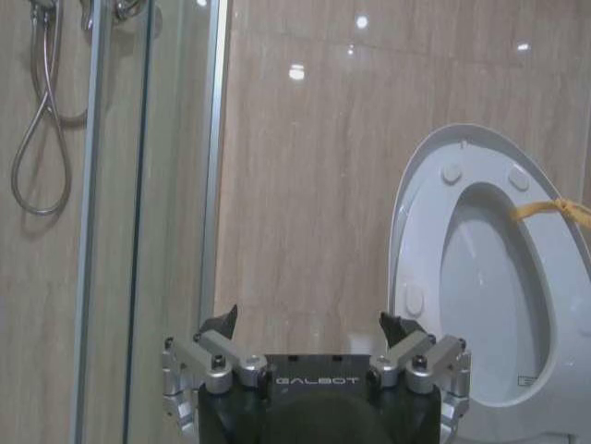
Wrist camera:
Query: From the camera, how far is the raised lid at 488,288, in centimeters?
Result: 58.7 centimeters
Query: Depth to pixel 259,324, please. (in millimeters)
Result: 832 millimeters
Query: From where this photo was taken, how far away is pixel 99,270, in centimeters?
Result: 38.9 centimeters
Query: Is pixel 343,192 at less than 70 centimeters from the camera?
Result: no
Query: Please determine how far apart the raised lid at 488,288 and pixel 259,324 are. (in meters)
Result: 0.551 meters
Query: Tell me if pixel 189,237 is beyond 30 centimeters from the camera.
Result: yes
